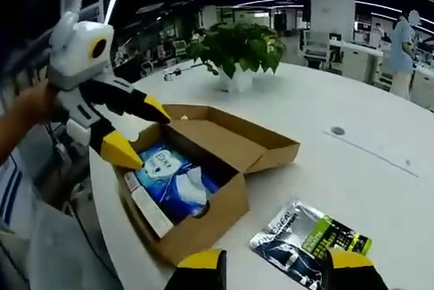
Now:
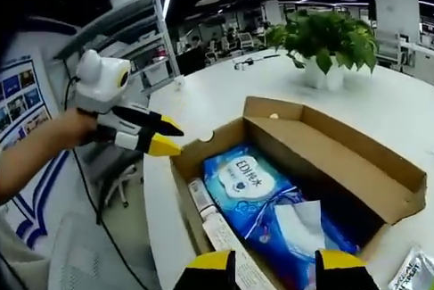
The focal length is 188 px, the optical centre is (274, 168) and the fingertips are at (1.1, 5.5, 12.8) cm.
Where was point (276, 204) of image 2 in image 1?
[177, 176]
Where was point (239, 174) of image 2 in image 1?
[157, 162]
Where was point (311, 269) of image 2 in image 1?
[195, 210]
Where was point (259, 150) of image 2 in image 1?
[172, 145]
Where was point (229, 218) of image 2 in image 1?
[150, 191]
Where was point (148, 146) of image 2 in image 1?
[100, 146]
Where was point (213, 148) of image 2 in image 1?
[139, 146]
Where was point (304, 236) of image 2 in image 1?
[192, 190]
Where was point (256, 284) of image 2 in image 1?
[162, 224]
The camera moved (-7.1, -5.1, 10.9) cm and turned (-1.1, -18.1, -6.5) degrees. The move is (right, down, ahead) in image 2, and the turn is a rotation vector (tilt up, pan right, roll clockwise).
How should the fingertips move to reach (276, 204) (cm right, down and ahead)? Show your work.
Match in image 1: (177, 176)
Lens distortion: large, but it mostly cancels out here
Without the rotation = (177, 176) rotated by (1.1, 18.1, 6.5) degrees = (243, 165)
Disparity in y = 165 − 204 = -39 px
Pixels from centre = 165 − 168 = -3 px
Depth = (focal length × move down − pixels from centre × move ahead) / disparity = (188 × (-5.1) − (-3) × 10.9) / (-39) = (-958.8 − (-32.7)) / (-39) = -926.1 / (-39) = 23.7 cm
Right of the camera = (x − centre x) × depth / focal length = (276 − 274) × 23.7 / 188 = 0.3 cm
Down from the camera = (y − centre y) × depth / focal length = (204 − 168) × 23.7 / 188 = 4.5 cm
Offset = (right, down, depth) − fingertips = (0.3, 4.5, 23.7) − (1.1, 5.5, 12.8) = (-0.8, -1.0, 10.9) cm
Would closing now pinch that exact spot? no
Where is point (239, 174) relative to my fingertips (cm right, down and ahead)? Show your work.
Match in image 1: (157, 162)
Lens distortion: too large to triangulate
Estimated depth ≈ 29.9 cm
Right of the camera = (x − centre x) × depth / focal length = (239 − 274) × 29.9 / 188 = -5.6 cm
Down from the camera = (y − centre y) × depth / focal length = (174 − 168) × 29.9 / 188 = 1.0 cm
Offset = (right, down, depth) − fingertips = (-5.6, 1.0, 29.9) − (1.1, 5.5, 12.8) = (-6.7, -4.5, 17.1) cm
Would closing now pinch that exact spot? no
